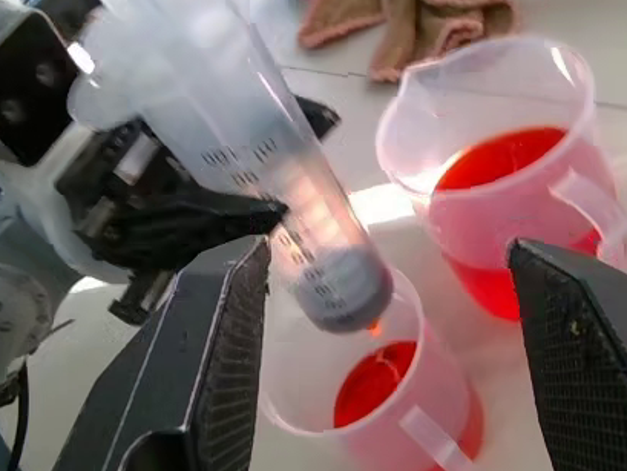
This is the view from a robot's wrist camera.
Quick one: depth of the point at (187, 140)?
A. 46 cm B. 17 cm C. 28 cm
B
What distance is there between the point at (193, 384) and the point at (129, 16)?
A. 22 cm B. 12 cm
B
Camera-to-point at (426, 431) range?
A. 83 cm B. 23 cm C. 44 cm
B
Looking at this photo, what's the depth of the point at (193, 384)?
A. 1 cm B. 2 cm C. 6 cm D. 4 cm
C
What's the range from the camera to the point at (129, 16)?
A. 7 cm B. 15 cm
B
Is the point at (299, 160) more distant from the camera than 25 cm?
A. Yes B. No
B
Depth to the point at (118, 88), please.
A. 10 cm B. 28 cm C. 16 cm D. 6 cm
C
